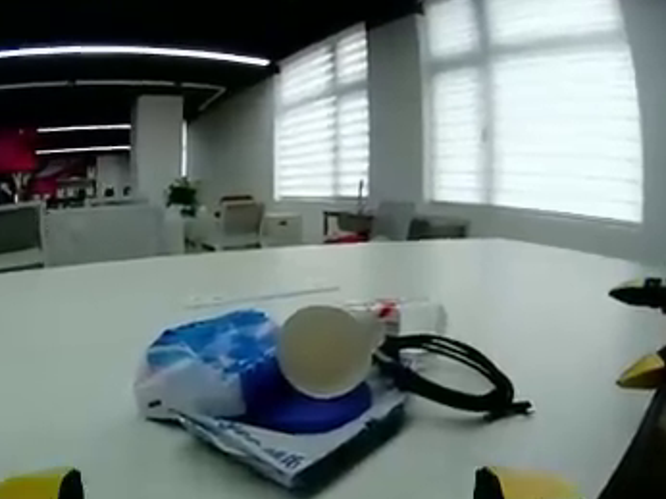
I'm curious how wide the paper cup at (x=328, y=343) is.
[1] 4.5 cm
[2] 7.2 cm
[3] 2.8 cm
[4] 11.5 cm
[2]
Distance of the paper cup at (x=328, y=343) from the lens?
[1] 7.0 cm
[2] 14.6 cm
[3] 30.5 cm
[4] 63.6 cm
[3]
